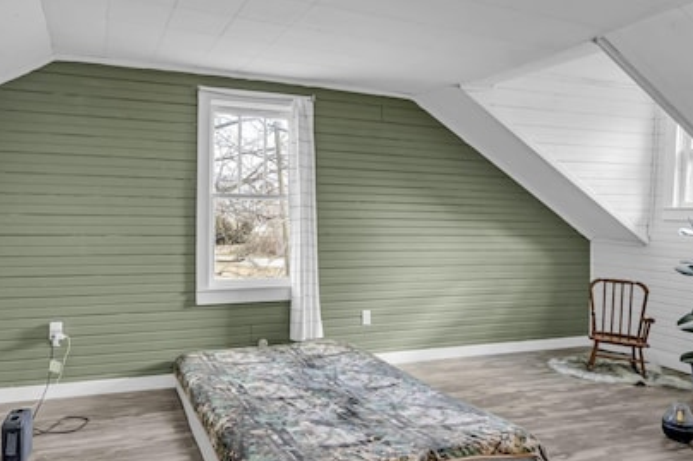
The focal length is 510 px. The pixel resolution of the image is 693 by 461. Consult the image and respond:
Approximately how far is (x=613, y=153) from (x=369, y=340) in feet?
8.98

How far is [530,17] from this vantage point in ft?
9.95

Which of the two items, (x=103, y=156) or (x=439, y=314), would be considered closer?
(x=103, y=156)

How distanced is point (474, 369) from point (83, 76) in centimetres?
398

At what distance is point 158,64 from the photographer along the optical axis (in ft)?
12.1

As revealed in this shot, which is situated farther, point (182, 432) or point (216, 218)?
point (216, 218)

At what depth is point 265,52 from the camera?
352 centimetres

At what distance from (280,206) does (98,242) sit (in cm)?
150

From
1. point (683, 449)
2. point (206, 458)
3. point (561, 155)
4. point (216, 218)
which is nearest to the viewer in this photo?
point (206, 458)

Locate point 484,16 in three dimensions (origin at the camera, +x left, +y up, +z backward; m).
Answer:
(-0.73, 1.17, -2.99)

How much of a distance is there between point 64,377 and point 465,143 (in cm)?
403

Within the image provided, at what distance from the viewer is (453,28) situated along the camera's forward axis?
3153mm

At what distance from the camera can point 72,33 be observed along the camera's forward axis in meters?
3.01

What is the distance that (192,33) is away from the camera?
10.2ft

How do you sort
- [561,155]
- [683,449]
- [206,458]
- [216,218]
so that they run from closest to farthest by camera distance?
1. [206,458]
2. [683,449]
3. [216,218]
4. [561,155]

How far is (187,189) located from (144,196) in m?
0.33

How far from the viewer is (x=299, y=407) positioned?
282 centimetres

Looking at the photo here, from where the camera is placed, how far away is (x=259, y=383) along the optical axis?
10.4ft

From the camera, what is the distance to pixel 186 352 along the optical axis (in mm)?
3863

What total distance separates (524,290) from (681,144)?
1.88 meters

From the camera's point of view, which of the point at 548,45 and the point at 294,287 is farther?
the point at 294,287

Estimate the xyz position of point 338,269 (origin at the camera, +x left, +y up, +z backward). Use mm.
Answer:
(91, -345, -4516)

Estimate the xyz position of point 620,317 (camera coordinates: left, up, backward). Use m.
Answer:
(-2.53, -0.83, -5.34)
